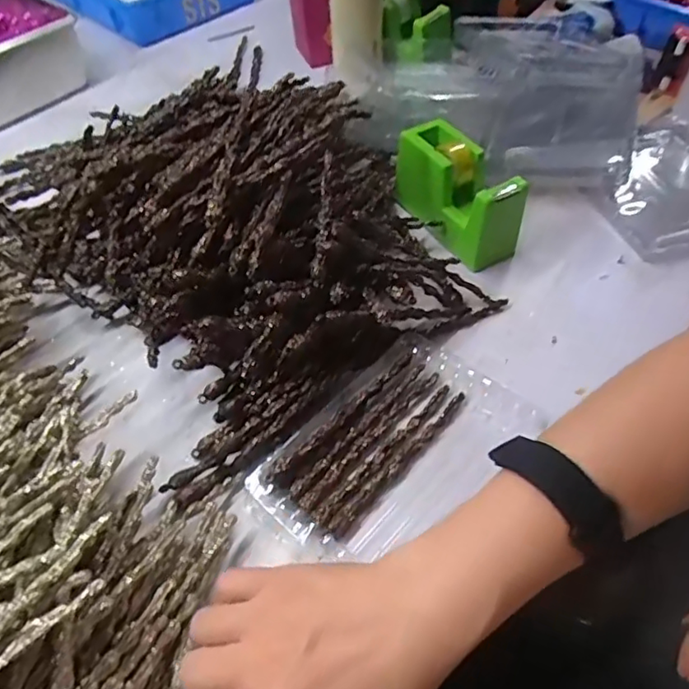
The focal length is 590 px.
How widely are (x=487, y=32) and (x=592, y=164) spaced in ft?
0.83

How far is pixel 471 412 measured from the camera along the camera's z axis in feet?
1.42

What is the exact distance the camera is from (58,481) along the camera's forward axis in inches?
12.09

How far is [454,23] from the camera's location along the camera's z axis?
71.4 cm

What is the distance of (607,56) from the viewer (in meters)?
0.64

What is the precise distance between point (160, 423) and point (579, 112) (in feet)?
1.74

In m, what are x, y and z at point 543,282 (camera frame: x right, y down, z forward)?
(0.178, -0.055, 0.526)

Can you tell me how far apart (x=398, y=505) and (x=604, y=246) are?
0.33 m

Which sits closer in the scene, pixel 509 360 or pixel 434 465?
pixel 434 465

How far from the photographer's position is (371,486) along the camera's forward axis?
0.40 metres

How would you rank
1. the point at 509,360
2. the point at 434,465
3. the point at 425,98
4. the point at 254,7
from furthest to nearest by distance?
1. the point at 254,7
2. the point at 425,98
3. the point at 509,360
4. the point at 434,465

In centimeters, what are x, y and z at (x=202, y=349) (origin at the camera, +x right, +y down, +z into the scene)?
(-10.3, 0.4, 42.6)

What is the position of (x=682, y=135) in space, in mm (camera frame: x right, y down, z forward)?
(370, -228, 649)

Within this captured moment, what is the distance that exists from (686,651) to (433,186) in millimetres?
397

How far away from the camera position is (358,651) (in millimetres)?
264

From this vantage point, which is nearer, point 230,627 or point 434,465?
point 230,627

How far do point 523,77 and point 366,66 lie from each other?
0.17 metres

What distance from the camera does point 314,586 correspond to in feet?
0.93

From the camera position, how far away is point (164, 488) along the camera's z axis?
39.5 centimetres

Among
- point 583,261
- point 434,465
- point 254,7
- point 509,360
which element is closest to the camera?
point 434,465

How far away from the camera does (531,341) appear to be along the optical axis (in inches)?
18.96

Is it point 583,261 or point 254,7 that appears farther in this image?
point 254,7

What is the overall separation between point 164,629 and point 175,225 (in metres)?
0.26
